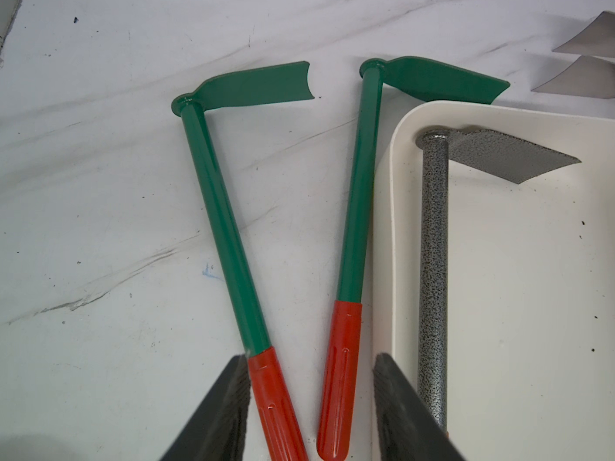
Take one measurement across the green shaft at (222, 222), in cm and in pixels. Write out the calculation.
True size ≈ 21.9 cm
Edge pixels: (189, 102), (259, 353)
Apparent size = √((259 - 189)² + (353 - 102)²) = 261 px
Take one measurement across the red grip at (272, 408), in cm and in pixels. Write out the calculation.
True size ≈ 2.5 cm
Edge pixels: (259, 412), (291, 403)
Apparent size = √((291 - 259)² + (412 - 403)²) = 33 px
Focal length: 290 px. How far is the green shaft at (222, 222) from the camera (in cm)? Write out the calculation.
Depth = focal length × true size / apparent size = 290 × 21.9 / 261 = 24.3 cm
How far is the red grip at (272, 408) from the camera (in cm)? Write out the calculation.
Depth = focal length × true size / apparent size = 290 × 2.5 / 33 = 22.0 cm
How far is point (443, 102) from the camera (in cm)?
24.1
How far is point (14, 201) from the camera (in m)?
0.265
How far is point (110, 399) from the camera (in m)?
0.232
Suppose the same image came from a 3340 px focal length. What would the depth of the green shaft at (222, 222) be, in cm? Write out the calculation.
Depth = focal length × true size / apparent size = 3340 × 21.9 / 261 = 280.3 cm
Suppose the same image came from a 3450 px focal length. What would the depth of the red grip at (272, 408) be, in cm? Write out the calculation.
Depth = focal length × true size / apparent size = 3450 × 2.5 / 33 = 261.4 cm
